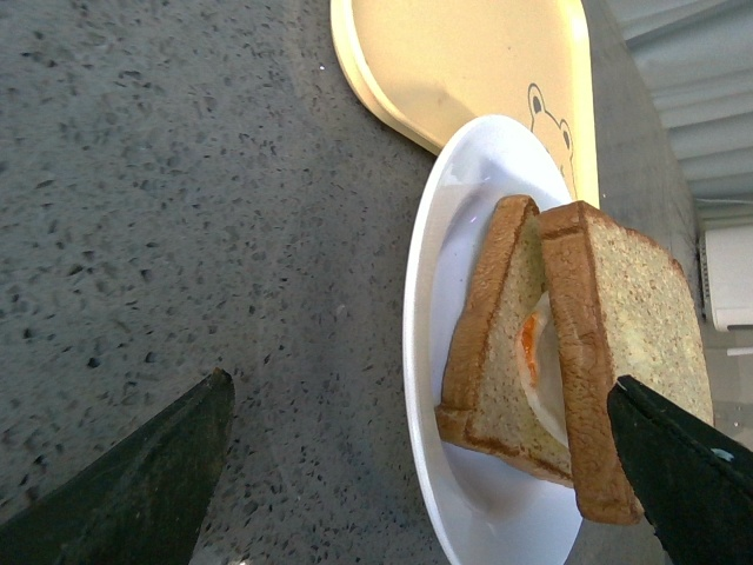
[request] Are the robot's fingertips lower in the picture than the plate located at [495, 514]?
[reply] No
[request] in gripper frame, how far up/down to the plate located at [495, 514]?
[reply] Down by 10.4 cm
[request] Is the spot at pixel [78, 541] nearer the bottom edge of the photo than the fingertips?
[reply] Yes
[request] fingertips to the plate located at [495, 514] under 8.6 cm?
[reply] No
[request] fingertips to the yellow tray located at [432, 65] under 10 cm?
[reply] No
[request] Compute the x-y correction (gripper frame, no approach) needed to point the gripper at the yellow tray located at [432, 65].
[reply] Right by 1.6 cm, up by 5.1 cm
